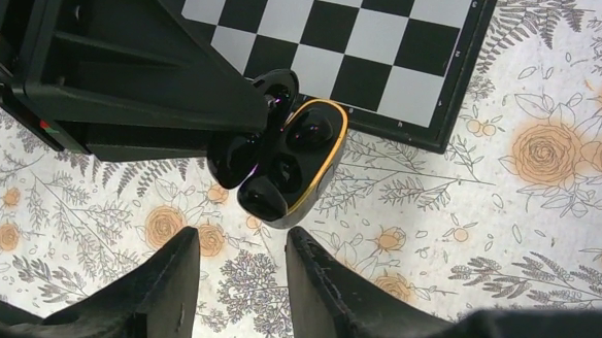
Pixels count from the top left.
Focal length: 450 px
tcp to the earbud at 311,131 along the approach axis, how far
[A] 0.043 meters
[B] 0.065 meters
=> [A] 0.043 meters
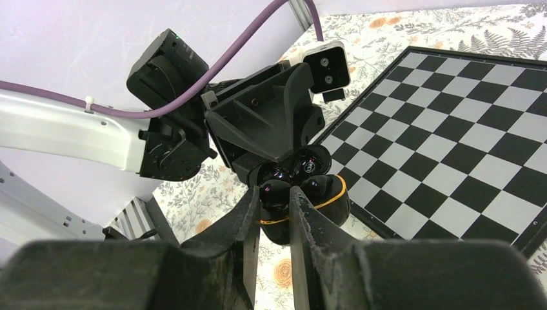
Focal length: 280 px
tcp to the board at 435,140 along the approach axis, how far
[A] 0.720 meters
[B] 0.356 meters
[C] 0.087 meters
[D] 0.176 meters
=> [D] 0.176 meters
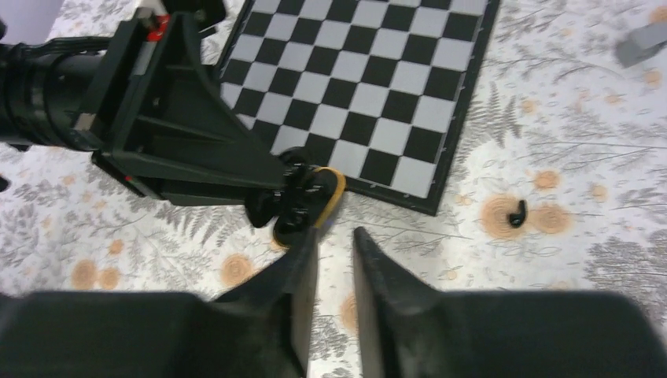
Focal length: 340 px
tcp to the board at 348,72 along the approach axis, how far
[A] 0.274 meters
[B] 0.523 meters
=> [A] 0.274 meters
